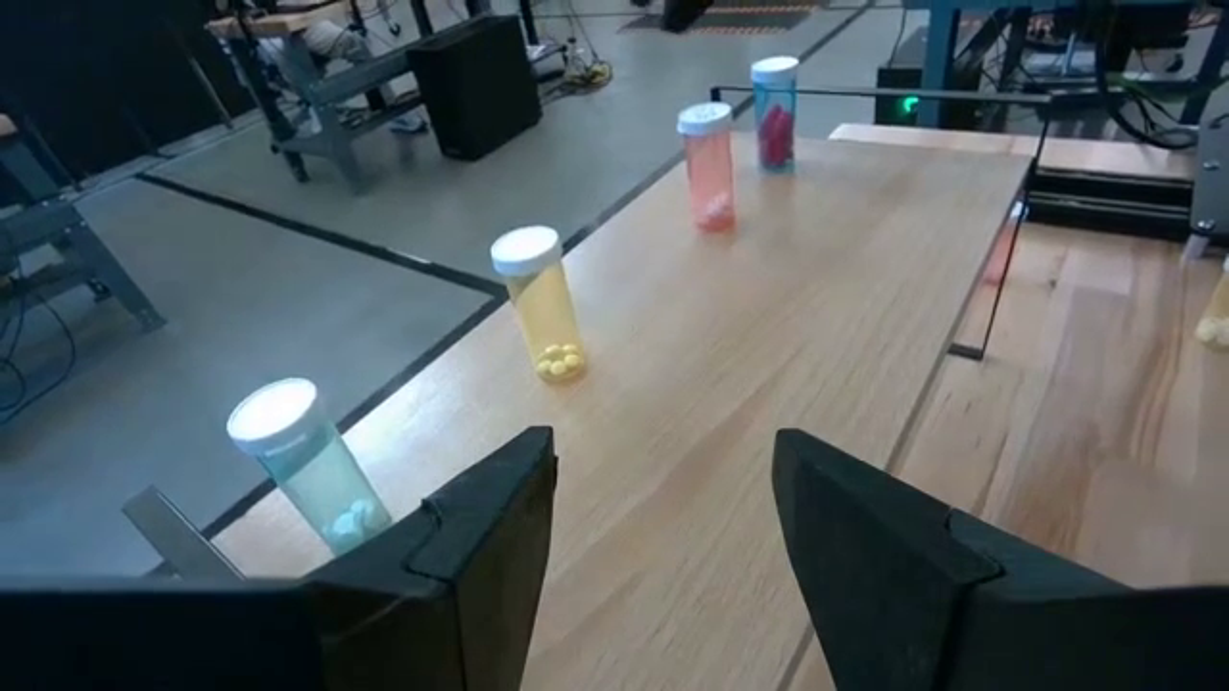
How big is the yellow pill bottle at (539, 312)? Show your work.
Real size ~ 6.5 cm
Opposite edges: (522, 230), (554, 382)
Size in the image = sqrt((554 - 522)**2 + (382 - 230)**2) = 155 px
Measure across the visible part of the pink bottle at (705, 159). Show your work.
Real size ~ 6.4 cm
Opposite edges: (704, 104), (708, 231)
Size in the image = sqrt((708 - 704)**2 + (231 - 104)**2) = 127 px
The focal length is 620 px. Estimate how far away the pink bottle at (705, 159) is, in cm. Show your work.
Depth = focal length * real size / size in the image = 620 * 6.4 / 127 = 31.2 cm
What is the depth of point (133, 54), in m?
3.606
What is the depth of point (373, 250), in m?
2.628
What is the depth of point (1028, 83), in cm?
222.2
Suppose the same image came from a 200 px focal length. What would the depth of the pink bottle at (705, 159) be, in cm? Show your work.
Depth = focal length * real size / size in the image = 200 * 6.4 / 127 = 10.1 cm
